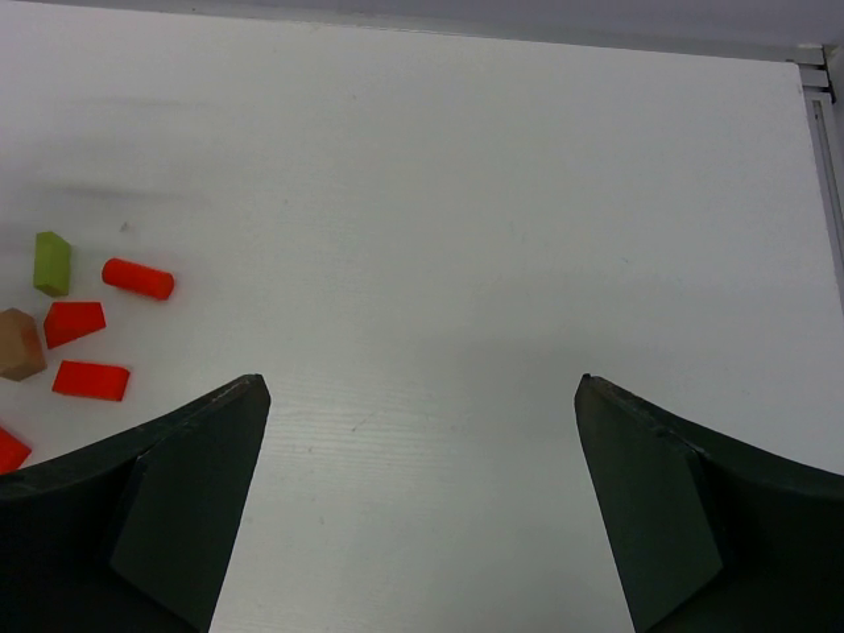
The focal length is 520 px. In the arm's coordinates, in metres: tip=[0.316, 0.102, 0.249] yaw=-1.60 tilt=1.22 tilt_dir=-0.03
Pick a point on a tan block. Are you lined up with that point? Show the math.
Tan block: pixel (21, 355)
Going straight down, the gripper lands at: (424, 463)
Error right in the picture ≈ -0.306 m
Error up in the picture ≈ 0.076 m
Picture right, in the arm's axes = (cos(yaw), sin(yaw)) = (cos(-1.60), sin(-1.60)) = (-0.029, -1.000)
Picture up, in the arm's axes = (-sin(yaw), cos(yaw)) = (1.000, -0.029)
Move = error right × picture right + error up × picture up = -0.306 × (-0.029, -1.000) + 0.076 × (1.000, -0.029) = (0.085, 0.304) m
Target = tip + move = (0.316, 0.102) + (0.085, 0.304) = (0.401, 0.406) m
Length of the move = √(0.085² + 0.304²) = 0.316 m
Lined up (within 0.02 m)? 0.316 ≥ 0.02, so no
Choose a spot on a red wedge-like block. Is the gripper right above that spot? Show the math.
Red wedge-like block: pixel (71, 319)
Going straight down, the gripper lands at: (424, 463)
Error right in the picture ≈ -0.281 m
Error up in the picture ≈ 0.109 m
Picture right, in the arm's axes = (cos(yaw), sin(yaw)) = (cos(-1.60), sin(-1.60)) = (-0.029, -1.000)
Picture up, in the arm's axes = (-sin(yaw), cos(yaw)) = (1.000, -0.029)
Move = error right × picture right + error up × picture up = -0.281 × (-0.029, -1.000) + 0.109 × (1.000, -0.029) = (0.117, 0.278) m
Target = tip + move = (0.316, 0.102) + (0.117, 0.278) = (0.433, 0.380) m
Length of the move = √(0.117² + 0.278²) = 0.302 m
Lined up (within 0.02 m)? 0.302 ≥ 0.02, so no
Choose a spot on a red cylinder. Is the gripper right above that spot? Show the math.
Red cylinder: pixel (127, 276)
Going straight down, the gripper lands at: (424, 463)
Error right in the picture ≈ -0.241 m
Error up in the picture ≈ 0.145 m
Picture right, in the arm's axes = (cos(yaw), sin(yaw)) = (cos(-1.60), sin(-1.60)) = (-0.029, -1.000)
Picture up, in the arm's axes = (-sin(yaw), cos(yaw)) = (1.000, -0.029)
Move = error right × picture right + error up × picture up = -0.241 × (-0.029, -1.000) + 0.145 × (1.000, -0.029) = (0.152, 0.237) m
Target = tip + move = (0.316, 0.102) + (0.152, 0.237) = (0.468, 0.339) m
Length of the move = √(0.152² + 0.237²) = 0.282 m
Lined up (within 0.02 m)? 0.282 ≥ 0.02, so no
